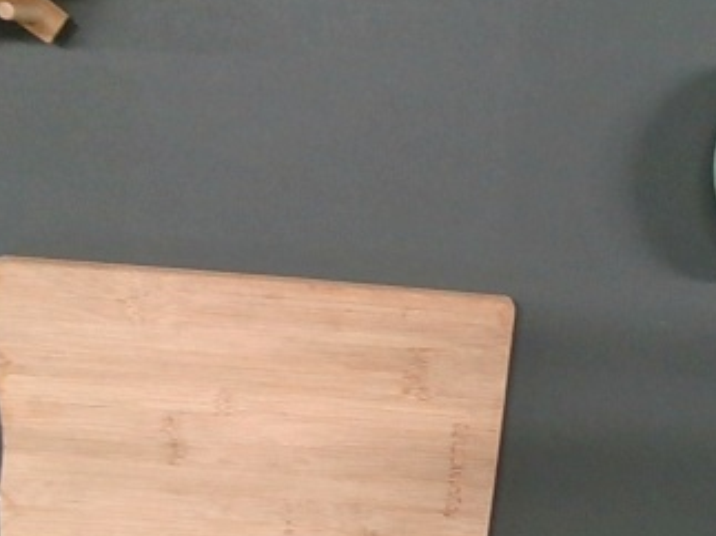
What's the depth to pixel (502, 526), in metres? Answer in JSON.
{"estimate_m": 0.582}
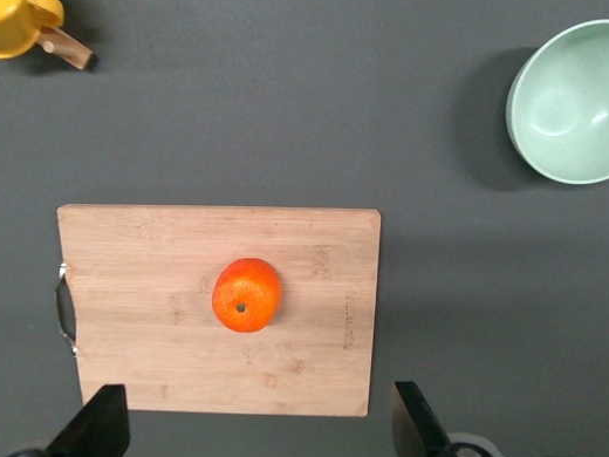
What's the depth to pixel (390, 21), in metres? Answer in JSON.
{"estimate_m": 0.426}
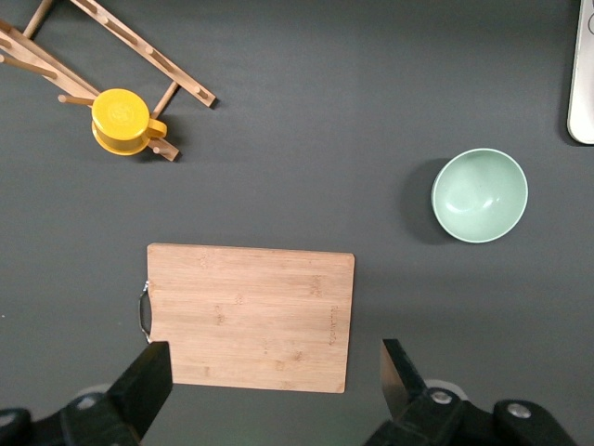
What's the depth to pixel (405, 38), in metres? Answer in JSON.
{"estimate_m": 0.528}
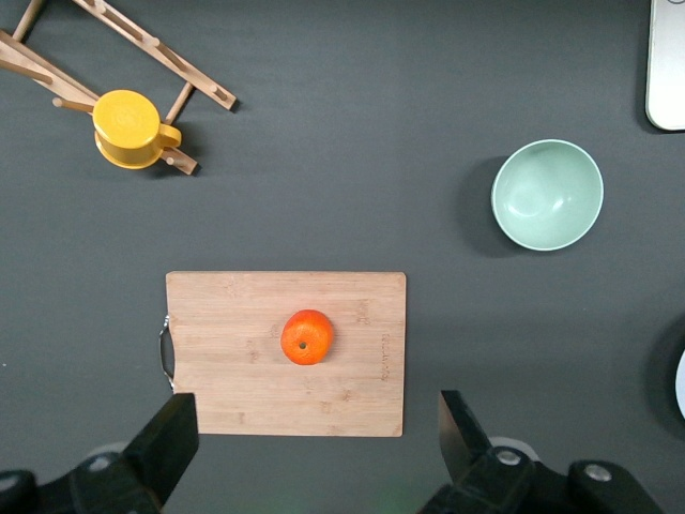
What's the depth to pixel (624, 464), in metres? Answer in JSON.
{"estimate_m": 0.605}
